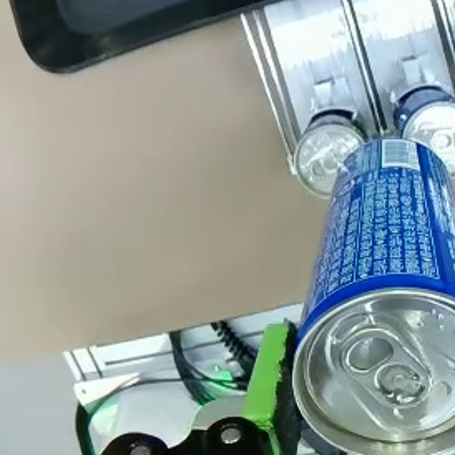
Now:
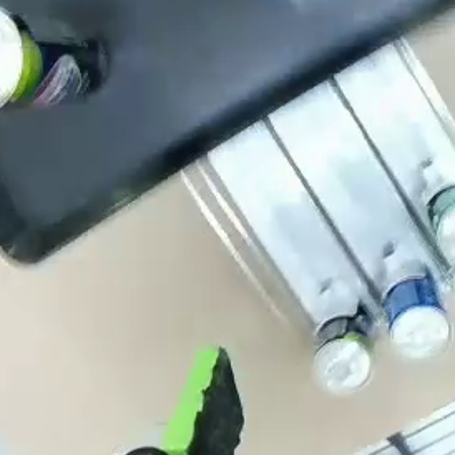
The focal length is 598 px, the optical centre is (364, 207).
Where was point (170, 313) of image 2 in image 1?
[130, 75]
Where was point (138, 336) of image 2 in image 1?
[85, 97]
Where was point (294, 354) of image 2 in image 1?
[260, 161]
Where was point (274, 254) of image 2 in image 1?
[274, 32]
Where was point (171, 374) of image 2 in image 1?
[109, 152]
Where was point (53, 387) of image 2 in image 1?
out of view
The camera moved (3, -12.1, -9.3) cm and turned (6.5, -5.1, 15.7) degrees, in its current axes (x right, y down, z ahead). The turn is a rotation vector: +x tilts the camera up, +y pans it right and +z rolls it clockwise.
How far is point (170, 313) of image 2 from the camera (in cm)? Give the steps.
Same point in image 1: (130, 75)
Lens distortion: too large to triangulate
Depth by eye ≈ 62.7 cm
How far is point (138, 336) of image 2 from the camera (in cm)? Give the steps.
Same point in image 1: (85, 97)
Lens distortion: too large to triangulate
Depth by eye ≈ 63.3 cm
